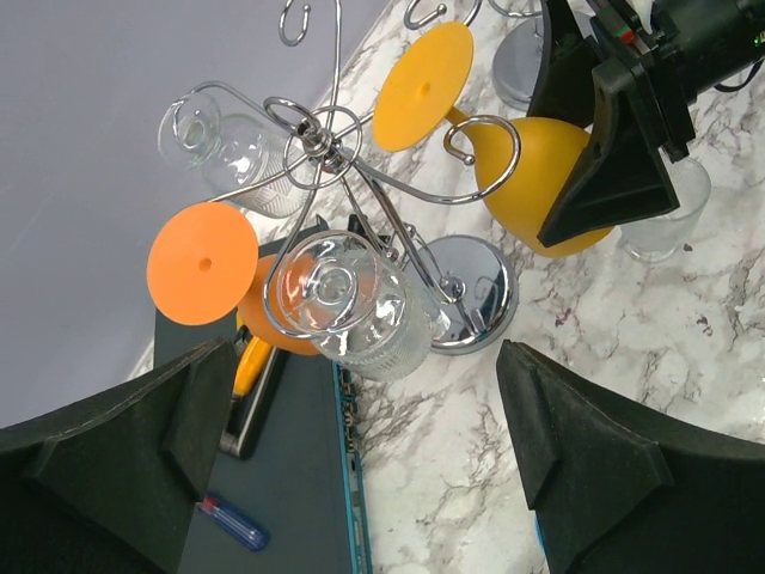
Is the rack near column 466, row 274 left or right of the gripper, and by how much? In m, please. Right: 0.103 metres
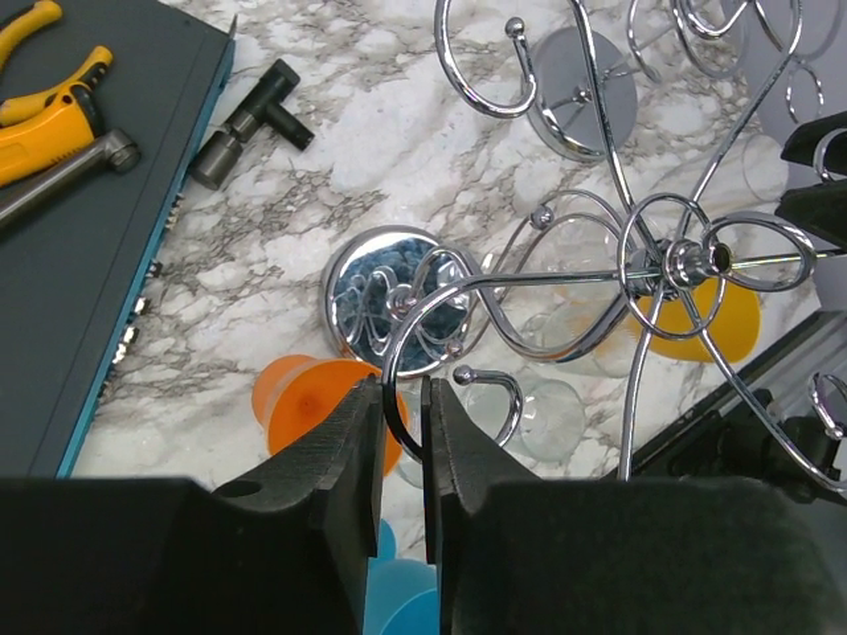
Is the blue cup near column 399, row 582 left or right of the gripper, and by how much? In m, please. Left: 0.012 metres
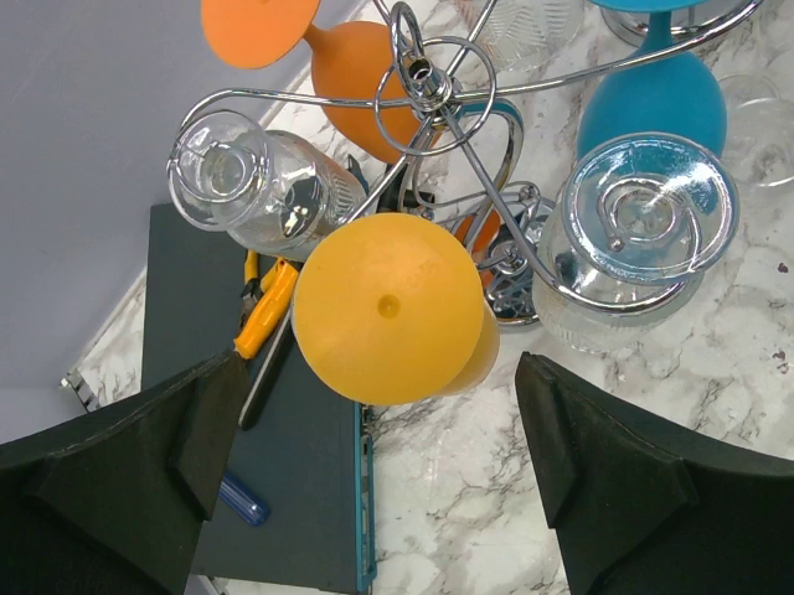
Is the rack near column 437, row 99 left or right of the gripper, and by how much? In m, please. Right: 0.023 metres
